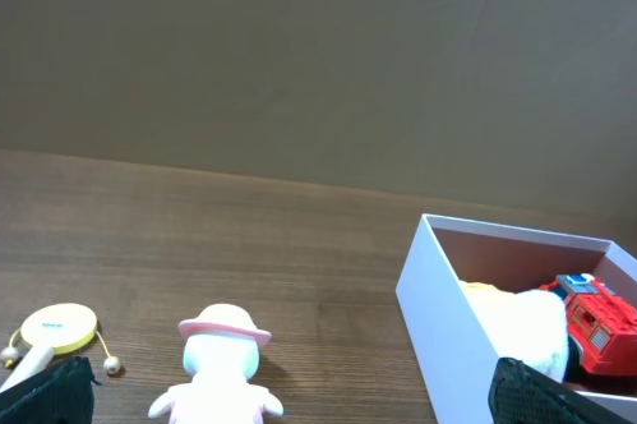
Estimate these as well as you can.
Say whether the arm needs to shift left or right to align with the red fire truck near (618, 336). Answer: right
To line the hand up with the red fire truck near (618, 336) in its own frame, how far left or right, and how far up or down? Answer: right: 24.4 centimeters and down: 13.5 centimeters
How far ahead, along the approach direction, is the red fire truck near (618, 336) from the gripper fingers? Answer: ~17.2 centimeters
